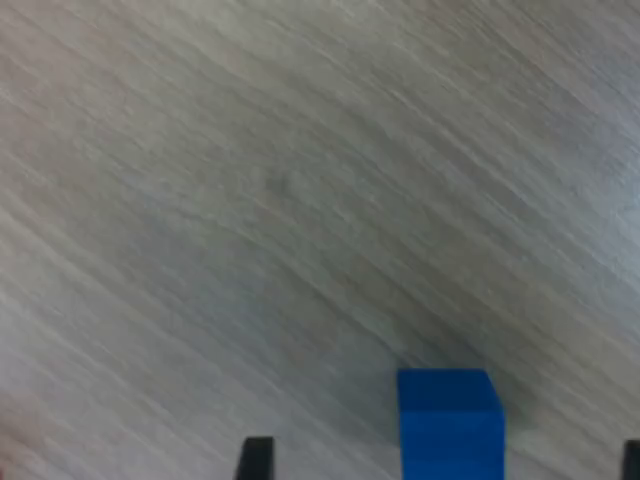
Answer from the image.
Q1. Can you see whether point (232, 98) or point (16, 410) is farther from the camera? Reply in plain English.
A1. The more distant is point (16, 410).

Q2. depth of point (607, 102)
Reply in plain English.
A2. Roughly 6.2 inches from the viewpoint.

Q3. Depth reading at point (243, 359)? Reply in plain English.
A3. Estimated at 7.1 inches.

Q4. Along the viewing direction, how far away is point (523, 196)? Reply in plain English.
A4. The camera is 6.4 inches from point (523, 196).

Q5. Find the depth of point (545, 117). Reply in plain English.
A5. Looks like 6.2 inches.

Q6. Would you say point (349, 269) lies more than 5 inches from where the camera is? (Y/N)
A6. Y

